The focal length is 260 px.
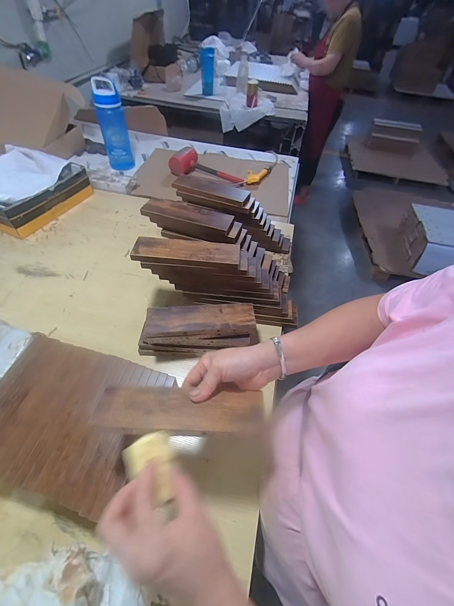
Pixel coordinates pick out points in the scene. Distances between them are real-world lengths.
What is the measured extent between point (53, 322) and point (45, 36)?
1622 millimetres

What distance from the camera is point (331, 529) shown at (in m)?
0.230

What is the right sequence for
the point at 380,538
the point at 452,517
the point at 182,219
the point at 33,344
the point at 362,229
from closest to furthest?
the point at 452,517, the point at 380,538, the point at 33,344, the point at 182,219, the point at 362,229

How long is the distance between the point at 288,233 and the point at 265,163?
0.609 m

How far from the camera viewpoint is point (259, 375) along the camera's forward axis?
13.78 inches

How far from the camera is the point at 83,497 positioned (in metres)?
0.359

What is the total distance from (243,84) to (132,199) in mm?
1581

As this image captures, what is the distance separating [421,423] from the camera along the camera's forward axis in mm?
200

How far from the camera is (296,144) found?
1.896 metres

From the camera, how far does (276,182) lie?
3.656 ft

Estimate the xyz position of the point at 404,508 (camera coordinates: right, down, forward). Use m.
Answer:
(0.130, 0.150, 0.189)

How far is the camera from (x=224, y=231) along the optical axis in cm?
57.8

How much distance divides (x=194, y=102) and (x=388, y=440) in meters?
2.256

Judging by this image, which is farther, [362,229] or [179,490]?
[362,229]

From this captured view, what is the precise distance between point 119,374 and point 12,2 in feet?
5.773

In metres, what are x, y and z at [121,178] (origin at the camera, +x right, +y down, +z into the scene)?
(-0.402, -0.473, 0.984)

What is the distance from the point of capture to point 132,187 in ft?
3.205

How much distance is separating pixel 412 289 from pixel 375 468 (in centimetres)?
21.5

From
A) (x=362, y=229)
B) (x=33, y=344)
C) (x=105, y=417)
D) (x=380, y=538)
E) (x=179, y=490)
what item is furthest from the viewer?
(x=362, y=229)

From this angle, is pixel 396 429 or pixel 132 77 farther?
pixel 132 77

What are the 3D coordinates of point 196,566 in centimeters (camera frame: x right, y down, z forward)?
(-2.7, 23.3, 22.9)

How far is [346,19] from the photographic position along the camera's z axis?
1.761 m

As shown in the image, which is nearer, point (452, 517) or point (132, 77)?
point (452, 517)
